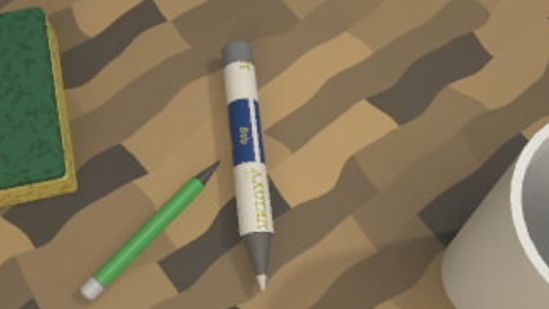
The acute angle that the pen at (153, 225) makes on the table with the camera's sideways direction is 49°.
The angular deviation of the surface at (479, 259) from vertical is 6°.
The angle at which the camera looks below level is 67°.
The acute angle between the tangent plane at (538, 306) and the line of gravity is 6°.
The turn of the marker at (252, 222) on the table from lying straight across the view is 83°.
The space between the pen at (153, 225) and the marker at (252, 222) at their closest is 6 mm.
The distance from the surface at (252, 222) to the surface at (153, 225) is 44 mm.
